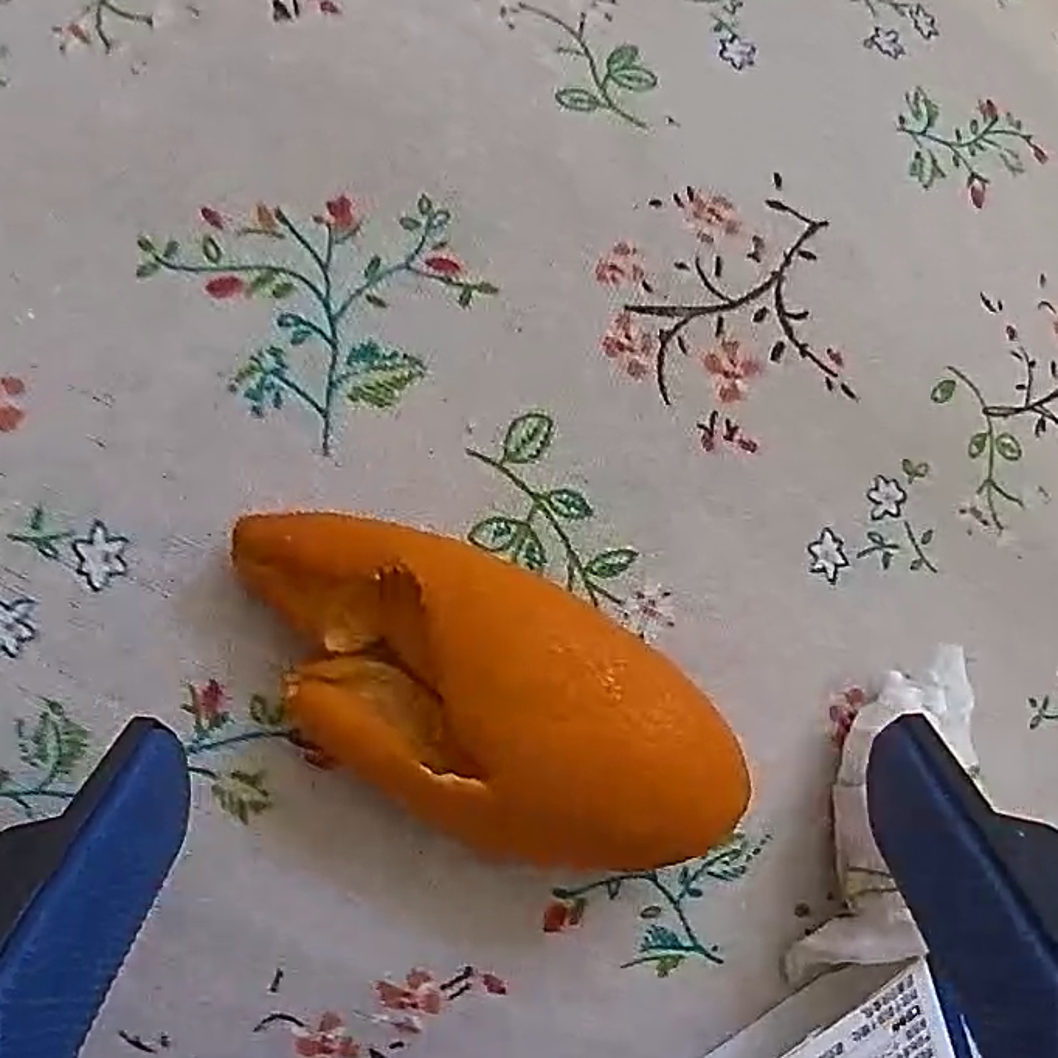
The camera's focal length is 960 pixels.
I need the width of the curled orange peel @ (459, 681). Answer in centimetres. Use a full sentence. The curled orange peel @ (459, 681) is roughly 4.0 cm across.
